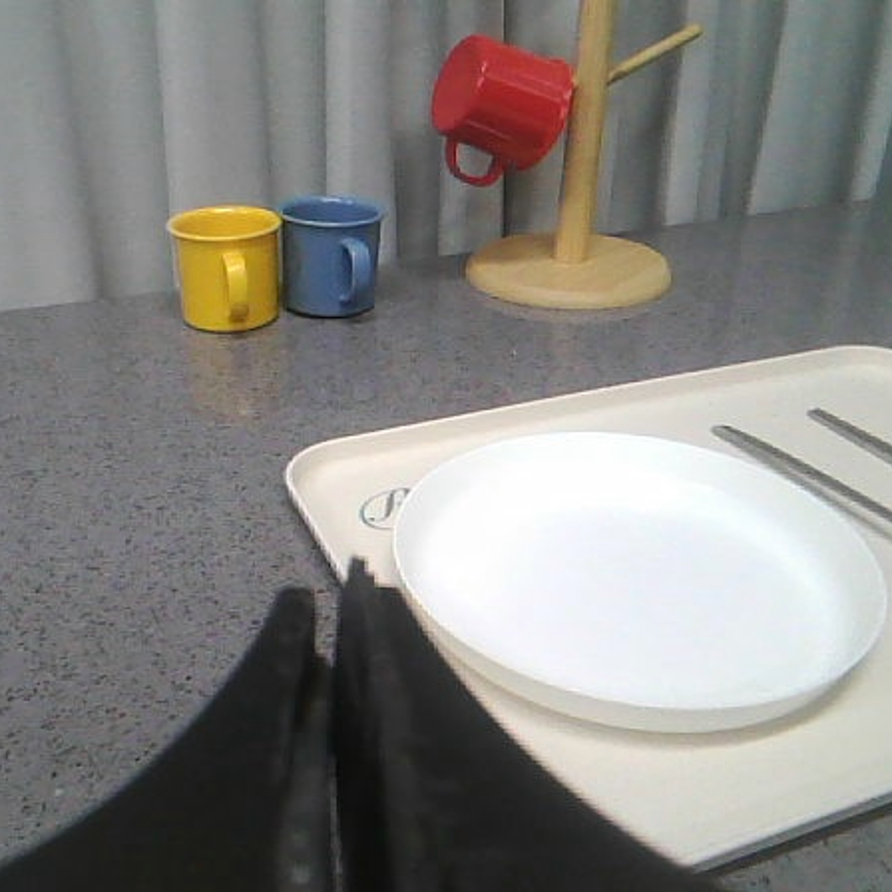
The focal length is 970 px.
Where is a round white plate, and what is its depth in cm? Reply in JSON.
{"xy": [636, 582], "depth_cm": 39.4}
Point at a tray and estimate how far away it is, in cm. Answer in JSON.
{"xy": [707, 797], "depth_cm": 30.0}
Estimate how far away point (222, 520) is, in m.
0.449
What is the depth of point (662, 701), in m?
0.333
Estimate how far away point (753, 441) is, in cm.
50.0
